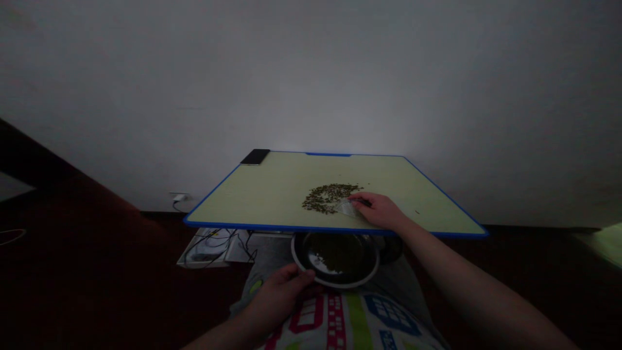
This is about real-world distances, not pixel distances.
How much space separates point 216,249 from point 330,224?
2.843ft

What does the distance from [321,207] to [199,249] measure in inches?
35.72

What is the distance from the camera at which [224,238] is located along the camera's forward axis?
898 millimetres

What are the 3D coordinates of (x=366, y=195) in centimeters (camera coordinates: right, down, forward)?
(11.2, 5.3, 33.0)

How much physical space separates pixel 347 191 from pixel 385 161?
32.4 cm

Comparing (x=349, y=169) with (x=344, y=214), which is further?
(x=349, y=169)

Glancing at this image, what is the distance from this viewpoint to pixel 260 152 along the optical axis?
0.62 meters

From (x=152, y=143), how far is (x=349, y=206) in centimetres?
103.9

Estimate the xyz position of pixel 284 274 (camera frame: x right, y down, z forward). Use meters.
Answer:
(-0.048, 0.215, 0.255)

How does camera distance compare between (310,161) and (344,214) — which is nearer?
(344,214)

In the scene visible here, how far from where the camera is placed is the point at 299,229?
0.34 m

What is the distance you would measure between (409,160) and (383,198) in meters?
0.42

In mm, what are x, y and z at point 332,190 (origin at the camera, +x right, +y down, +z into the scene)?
(50, 50, 425)

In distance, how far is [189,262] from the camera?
0.76 metres

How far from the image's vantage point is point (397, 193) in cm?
64.4

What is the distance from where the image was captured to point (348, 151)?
0.63 metres

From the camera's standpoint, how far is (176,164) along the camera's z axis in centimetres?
83.7

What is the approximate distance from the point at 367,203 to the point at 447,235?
0.504ft

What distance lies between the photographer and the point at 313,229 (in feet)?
1.13

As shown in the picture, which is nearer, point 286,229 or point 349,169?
point 286,229

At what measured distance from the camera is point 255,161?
567 mm
